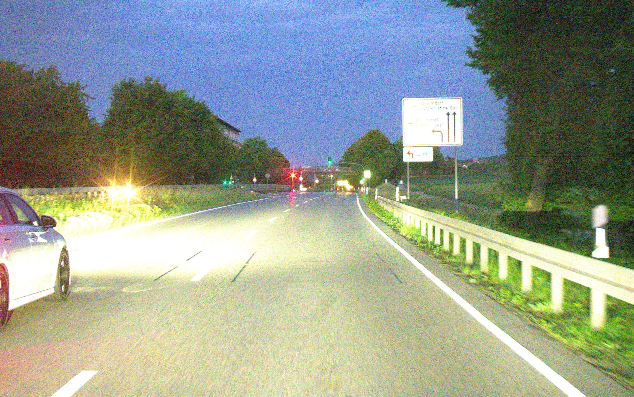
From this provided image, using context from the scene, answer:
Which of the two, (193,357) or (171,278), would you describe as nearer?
(193,357)

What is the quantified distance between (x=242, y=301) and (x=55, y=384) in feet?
18.6

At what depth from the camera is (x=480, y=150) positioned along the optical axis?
47641 millimetres

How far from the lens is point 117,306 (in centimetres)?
1301

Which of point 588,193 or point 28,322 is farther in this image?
point 588,193

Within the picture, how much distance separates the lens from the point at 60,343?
10.2 m

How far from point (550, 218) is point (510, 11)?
6352mm

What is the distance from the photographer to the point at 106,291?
14.7m

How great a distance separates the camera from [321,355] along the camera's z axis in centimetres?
972

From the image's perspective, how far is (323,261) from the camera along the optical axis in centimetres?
2002

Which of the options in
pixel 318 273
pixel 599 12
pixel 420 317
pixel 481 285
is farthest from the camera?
pixel 599 12

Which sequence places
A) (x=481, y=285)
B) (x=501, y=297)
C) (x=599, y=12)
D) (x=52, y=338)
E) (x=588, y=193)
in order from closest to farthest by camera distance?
(x=52, y=338)
(x=501, y=297)
(x=481, y=285)
(x=599, y=12)
(x=588, y=193)

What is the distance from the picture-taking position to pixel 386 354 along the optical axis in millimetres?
9769

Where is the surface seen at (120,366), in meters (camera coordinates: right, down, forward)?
(-1.55, 1.35, 9.00)

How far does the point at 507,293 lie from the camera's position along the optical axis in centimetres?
1537

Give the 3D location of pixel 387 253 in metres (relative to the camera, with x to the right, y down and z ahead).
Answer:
(1.44, 1.16, 22.46)

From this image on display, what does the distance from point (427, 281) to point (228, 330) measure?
6.03 meters

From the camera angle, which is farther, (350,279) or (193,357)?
(350,279)

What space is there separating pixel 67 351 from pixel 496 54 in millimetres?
22548

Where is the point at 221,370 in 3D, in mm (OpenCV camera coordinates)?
(-732, 1363, 8826)

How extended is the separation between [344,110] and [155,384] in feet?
132

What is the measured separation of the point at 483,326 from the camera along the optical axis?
38.3 feet

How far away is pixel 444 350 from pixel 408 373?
1215mm
